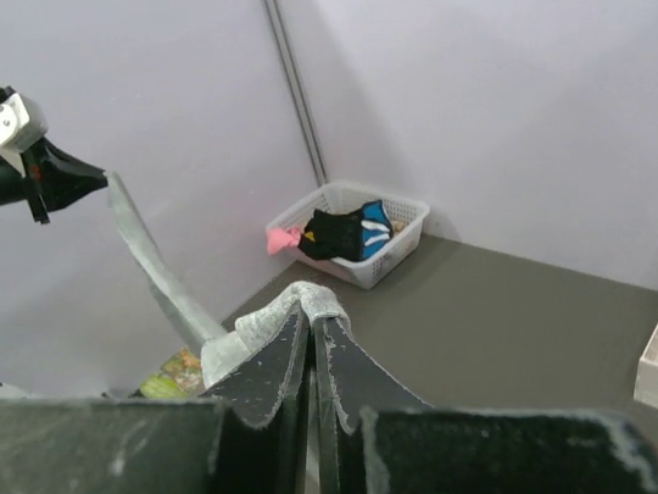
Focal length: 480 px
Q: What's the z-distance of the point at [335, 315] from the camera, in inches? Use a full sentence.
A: The point at [335, 315] is at a depth of 4.9 inches.
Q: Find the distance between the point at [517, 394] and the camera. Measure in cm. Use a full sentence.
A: The z-distance from the camera to the point at [517, 394] is 77.2 centimetres.
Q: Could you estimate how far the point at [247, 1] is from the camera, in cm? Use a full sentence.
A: Along the camera's viewing axis, the point at [247, 1] is 103.5 centimetres out.
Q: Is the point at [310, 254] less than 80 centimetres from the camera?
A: No.
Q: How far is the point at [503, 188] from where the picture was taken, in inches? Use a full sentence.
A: The z-distance from the camera to the point at [503, 188] is 38.0 inches.
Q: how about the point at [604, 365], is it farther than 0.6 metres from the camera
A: Yes.
